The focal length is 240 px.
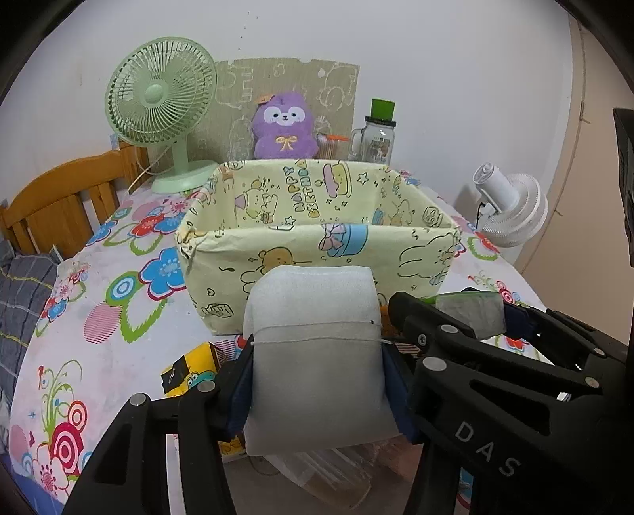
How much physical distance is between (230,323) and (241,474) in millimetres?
111

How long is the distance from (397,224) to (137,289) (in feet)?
0.954

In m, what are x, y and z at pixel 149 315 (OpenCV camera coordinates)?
(-0.166, 0.038, 0.194)

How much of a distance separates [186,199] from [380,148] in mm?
418

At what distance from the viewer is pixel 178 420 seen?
0.053 meters

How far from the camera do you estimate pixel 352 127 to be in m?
0.564

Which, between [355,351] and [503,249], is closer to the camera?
[355,351]

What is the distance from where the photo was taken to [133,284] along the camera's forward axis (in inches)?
8.69

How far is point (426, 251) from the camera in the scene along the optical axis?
0.511 ft

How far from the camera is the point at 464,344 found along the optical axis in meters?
0.069

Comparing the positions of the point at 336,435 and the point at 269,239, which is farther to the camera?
the point at 269,239

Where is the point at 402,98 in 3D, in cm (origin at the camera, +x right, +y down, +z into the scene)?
(23.2, -49.7, 51.4)

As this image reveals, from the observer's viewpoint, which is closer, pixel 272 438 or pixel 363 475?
pixel 272 438

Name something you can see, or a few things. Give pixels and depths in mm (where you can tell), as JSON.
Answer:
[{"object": "yellow carton", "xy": [190, 372], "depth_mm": 123}, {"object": "glass jar", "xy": [377, 139]}, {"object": "tissue pack", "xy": [316, 390], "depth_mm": 88}, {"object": "yellow cartoon-print box", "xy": [317, 246], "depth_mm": 138}, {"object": "purple plush", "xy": [285, 127], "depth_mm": 441}, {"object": "white foam roll", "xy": [313, 317], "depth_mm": 105}]

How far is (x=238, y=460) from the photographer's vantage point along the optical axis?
0.117 m

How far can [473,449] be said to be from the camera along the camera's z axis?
0.126ft

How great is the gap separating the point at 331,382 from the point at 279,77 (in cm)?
64.2

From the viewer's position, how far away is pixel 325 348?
9.7cm
